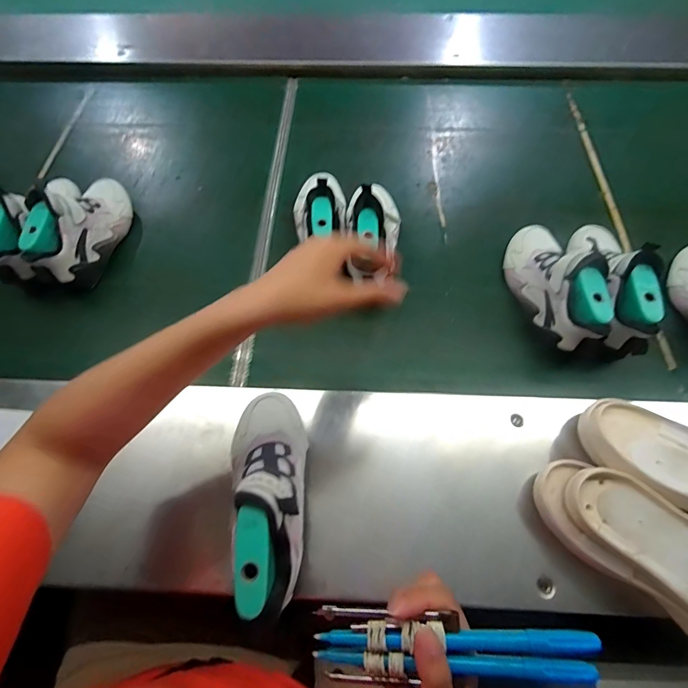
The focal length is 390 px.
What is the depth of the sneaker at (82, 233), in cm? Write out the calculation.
Opposite edges: (21, 232), (129, 232)
Real span parallel to the image plane ≈ 17.6 cm
Span in the image = 129 - 21 = 108 px
Depth = focal length * real span / span in the image = 390 * 17.6 / 108 = 63.6 cm
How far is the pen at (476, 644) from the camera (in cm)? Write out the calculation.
Opposite edges: (321, 643), (601, 643)
Real span parallel to the image plane ≈ 17.6 cm
Span in the image = 601 - 321 = 280 px
Depth = focal length * real span / span in the image = 390 * 17.6 / 280 = 24.5 cm
